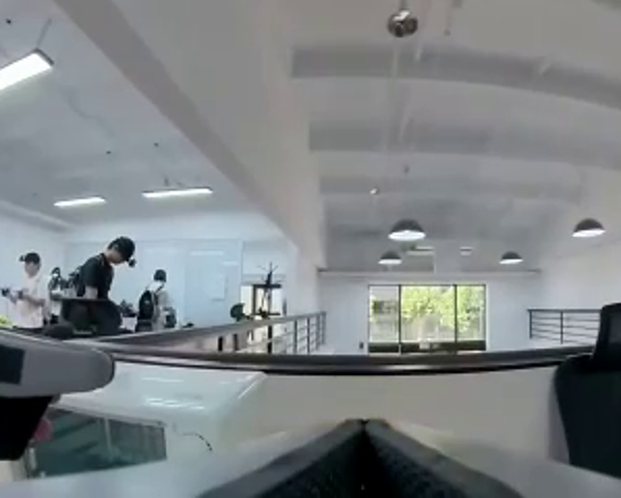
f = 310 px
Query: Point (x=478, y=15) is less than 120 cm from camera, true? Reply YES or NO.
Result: NO
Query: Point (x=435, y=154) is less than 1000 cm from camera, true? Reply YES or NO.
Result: YES
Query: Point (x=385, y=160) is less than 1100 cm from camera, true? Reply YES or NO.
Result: YES
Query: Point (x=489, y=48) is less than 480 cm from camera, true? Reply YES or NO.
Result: YES
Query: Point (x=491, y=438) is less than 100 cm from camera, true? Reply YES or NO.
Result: YES
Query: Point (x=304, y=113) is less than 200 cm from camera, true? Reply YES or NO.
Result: NO
